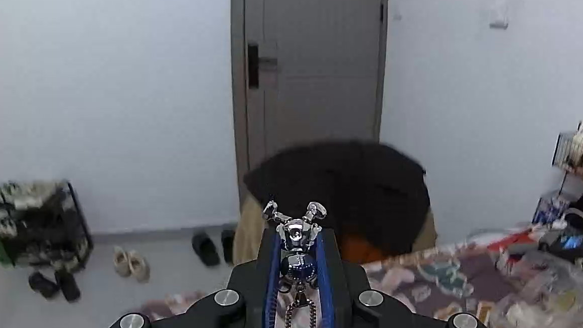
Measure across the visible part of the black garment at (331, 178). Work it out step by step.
Real size ≈ 43.4 cm
Opposite edges: (272, 156), (426, 215)
Size in pixels = √((426 − 272)² + (215 − 156)²) = 165 px
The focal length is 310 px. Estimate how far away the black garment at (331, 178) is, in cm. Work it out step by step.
Depth = focal length × real size ÷ size in pixels = 310 × 43.4 ÷ 165 = 81.5 cm
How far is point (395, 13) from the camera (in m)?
1.545
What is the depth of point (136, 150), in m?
1.537
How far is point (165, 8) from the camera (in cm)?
131.8
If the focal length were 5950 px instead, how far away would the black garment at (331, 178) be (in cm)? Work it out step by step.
Depth = focal length × real size ÷ size in pixels = 5950 × 43.4 ÷ 165 = 1565.0 cm
